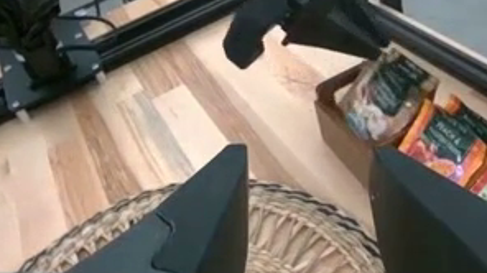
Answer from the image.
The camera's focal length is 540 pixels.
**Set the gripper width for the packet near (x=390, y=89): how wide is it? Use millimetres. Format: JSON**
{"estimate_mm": 78}

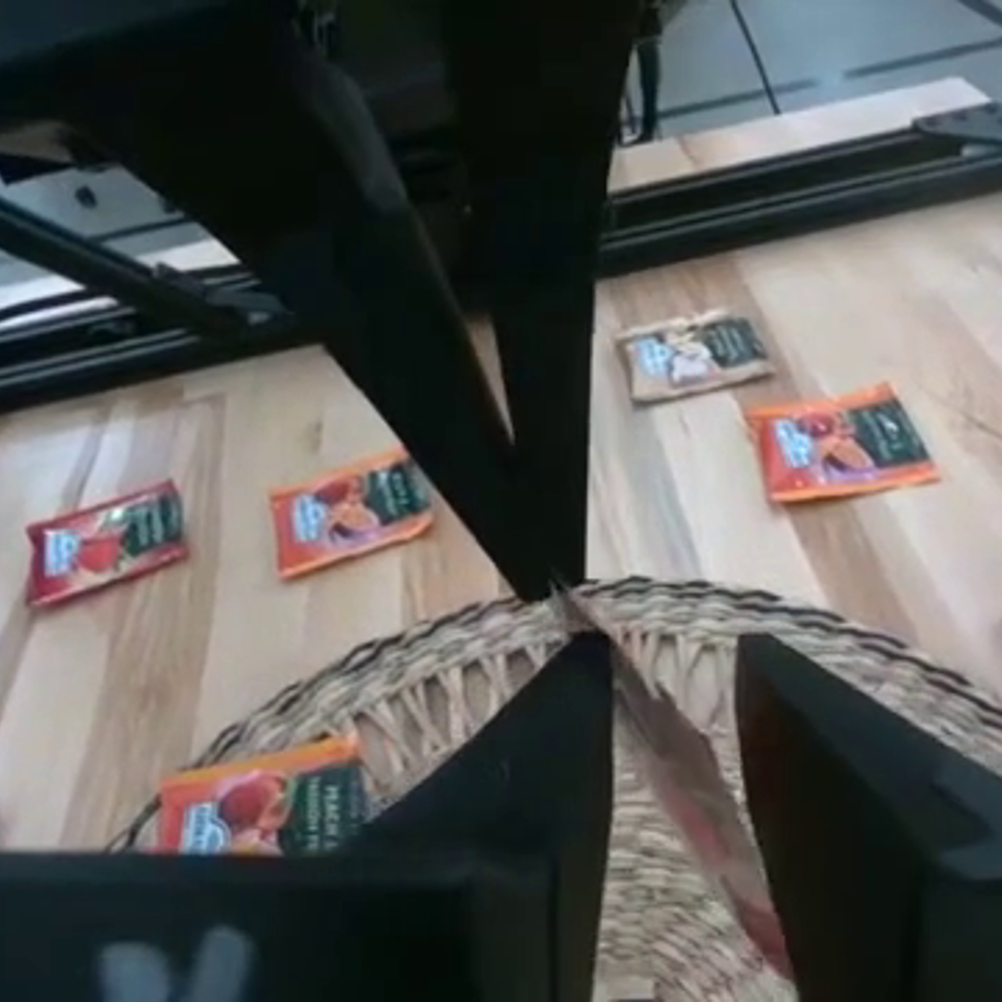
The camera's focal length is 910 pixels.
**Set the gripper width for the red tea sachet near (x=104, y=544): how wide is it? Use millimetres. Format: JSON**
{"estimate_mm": 74}

